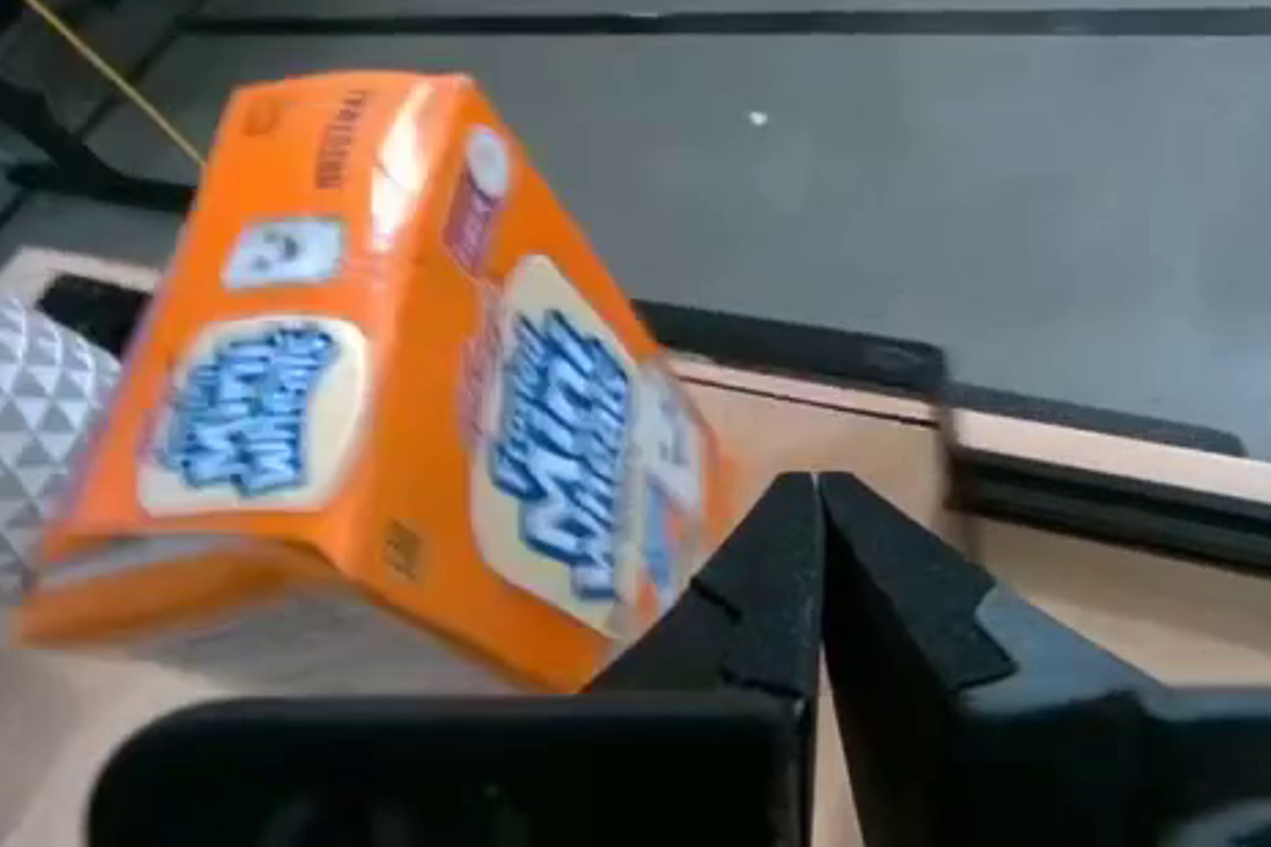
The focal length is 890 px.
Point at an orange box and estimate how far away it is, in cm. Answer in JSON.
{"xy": [404, 481], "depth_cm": 8.7}
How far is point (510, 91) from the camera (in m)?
2.073
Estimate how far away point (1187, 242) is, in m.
1.334
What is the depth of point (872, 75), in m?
1.743
